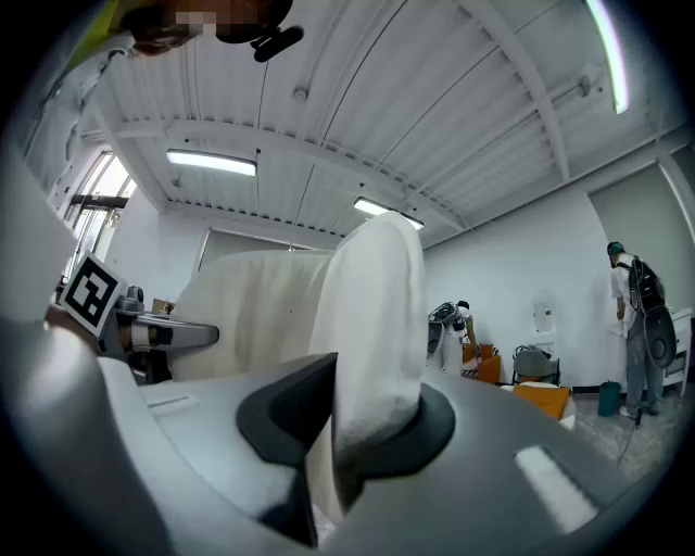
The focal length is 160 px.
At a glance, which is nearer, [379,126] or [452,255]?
[379,126]

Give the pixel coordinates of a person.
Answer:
[635,327]

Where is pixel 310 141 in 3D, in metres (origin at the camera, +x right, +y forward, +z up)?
(-0.411, 1.514, 1.497)

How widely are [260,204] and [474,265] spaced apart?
3.98 m

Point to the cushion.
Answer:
(369,316)

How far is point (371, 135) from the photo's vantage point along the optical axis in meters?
1.41

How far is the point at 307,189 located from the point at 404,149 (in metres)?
1.45

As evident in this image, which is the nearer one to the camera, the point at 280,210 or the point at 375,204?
the point at 375,204

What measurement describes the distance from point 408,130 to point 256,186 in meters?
2.21

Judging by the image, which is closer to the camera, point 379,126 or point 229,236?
point 379,126

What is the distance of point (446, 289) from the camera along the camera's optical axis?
2944mm

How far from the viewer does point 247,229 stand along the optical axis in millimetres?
2994

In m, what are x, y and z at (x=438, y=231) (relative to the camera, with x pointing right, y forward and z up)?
(1.925, 3.125, 0.910)

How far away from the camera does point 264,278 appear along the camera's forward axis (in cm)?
19.7

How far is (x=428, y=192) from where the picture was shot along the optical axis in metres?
2.13

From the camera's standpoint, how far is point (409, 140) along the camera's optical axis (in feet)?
4.62

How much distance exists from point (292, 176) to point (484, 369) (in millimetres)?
3649

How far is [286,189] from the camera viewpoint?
2.26m

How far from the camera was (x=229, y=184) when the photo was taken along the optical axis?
205.8cm
